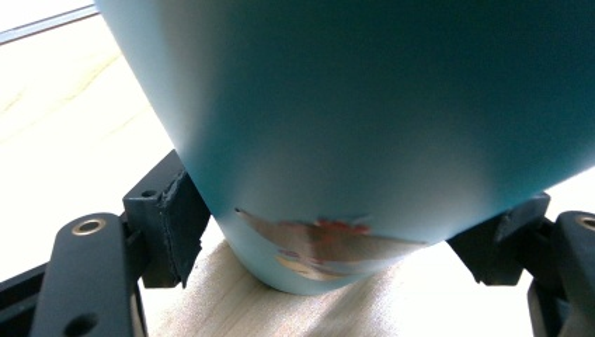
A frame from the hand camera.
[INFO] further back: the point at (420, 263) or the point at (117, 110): The point at (117, 110).
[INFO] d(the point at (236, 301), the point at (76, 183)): 8.0 centimetres.
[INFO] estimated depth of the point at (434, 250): 12.1 centimetres.
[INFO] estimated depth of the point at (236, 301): 10.3 centimetres.
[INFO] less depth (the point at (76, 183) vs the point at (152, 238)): The point at (152, 238).
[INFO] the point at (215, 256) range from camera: 11.0 centimetres.
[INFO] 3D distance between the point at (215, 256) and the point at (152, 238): 4.1 centimetres.
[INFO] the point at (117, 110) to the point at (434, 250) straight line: 15.4 centimetres.
